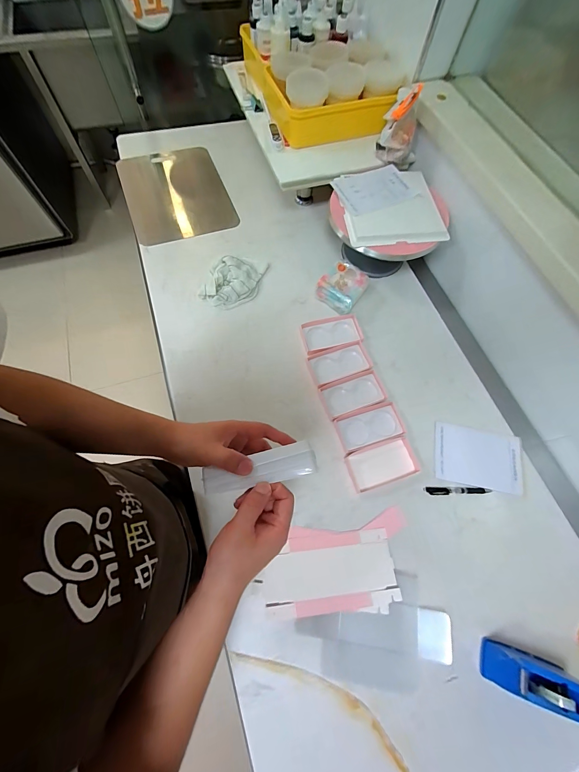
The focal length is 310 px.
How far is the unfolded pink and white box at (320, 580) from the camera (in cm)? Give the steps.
Edge pixels: (265, 603), (394, 566)
True size ≈ 25.2 cm
Size in the image = √((394 − 265)² + (603 − 566)²) = 134 px
Depth = focal length × true size ÷ size in the image = 310 × 25.2 ÷ 134 = 58.3 cm
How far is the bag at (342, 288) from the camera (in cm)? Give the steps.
Edge pixels: (356, 267), (328, 306)
True size ≈ 12.7 cm
Size in the image = √((356 − 328)² + (306 − 267)²) = 48 px
Depth = focal length × true size ÷ size in the image = 310 × 12.7 ÷ 48 = 82.0 cm
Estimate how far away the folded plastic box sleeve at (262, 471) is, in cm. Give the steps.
Edge pixels: (203, 487), (314, 455)
True size ≈ 13.7 cm
Size in the image = √((314 − 203)² + (487 − 455)²) = 116 px
Depth = focal length × true size ÷ size in the image = 310 × 13.7 ÷ 116 = 36.6 cm
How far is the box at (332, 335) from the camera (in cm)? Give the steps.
Edge pixels: (302, 341), (359, 326)
True size ≈ 14.8 cm
Size in the image = √((359 − 302)² + (341 − 326)²) = 59 px
Depth = focal length × true size ÷ size in the image = 310 × 14.8 ÷ 59 = 77.8 cm
